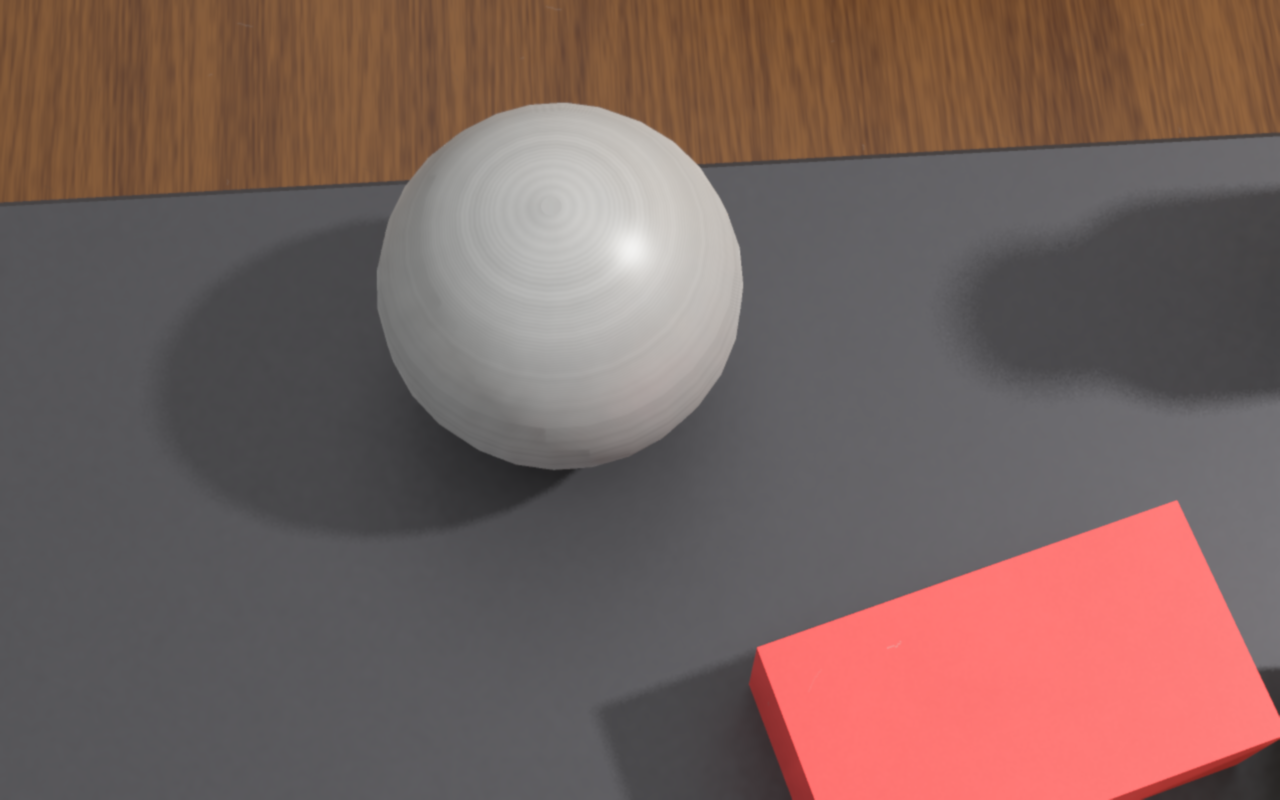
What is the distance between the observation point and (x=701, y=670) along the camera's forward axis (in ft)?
1.183

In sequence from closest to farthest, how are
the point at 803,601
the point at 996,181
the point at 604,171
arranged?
the point at 604,171, the point at 803,601, the point at 996,181

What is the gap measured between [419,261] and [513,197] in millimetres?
20

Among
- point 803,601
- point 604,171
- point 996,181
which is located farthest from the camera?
point 996,181

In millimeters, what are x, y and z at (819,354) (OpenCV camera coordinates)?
(36, -9, 383)

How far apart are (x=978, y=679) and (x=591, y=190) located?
107mm

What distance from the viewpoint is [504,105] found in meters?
1.360

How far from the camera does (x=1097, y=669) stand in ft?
1.082

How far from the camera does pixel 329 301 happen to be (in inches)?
15.26

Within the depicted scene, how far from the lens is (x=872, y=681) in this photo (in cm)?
32.9

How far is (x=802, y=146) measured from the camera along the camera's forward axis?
4.419ft

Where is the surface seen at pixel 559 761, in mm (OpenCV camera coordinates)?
(-15, 67, 355)

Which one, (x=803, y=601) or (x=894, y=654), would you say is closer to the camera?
(x=894, y=654)

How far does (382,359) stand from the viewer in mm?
383

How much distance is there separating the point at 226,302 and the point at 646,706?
0.387ft

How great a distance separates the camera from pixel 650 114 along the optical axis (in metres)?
1.357

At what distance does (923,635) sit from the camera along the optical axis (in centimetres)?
33.2

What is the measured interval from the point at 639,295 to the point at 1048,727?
0.101 metres

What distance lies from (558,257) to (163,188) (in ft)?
3.531

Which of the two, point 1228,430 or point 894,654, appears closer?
point 894,654

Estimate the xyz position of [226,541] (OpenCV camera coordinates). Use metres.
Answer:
(-0.080, 0.027, 0.370)

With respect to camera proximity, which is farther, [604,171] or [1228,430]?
[1228,430]

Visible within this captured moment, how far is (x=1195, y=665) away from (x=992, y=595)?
1.43 inches
